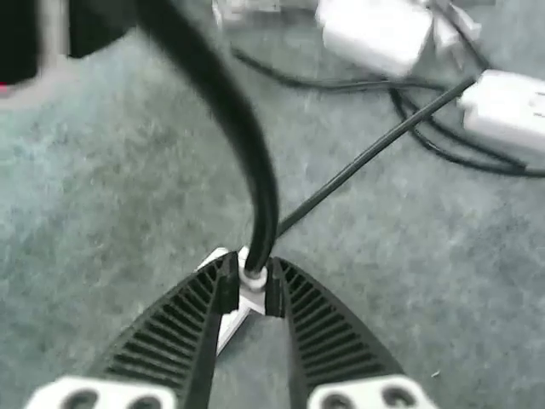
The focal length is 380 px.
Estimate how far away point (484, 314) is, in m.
0.18
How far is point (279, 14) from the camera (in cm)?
23.7
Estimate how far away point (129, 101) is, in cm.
22.1
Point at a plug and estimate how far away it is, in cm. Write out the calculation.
Pixel: (504, 104)
Edges: (498, 140), (514, 73)
Apparent size = √((514 - 498)² + (140 - 73)²) = 69 px
Physical size ≈ 3.4 cm
Distance = focal length × physical size / apparent size = 380 × 3.4 / 69 = 18.7 cm
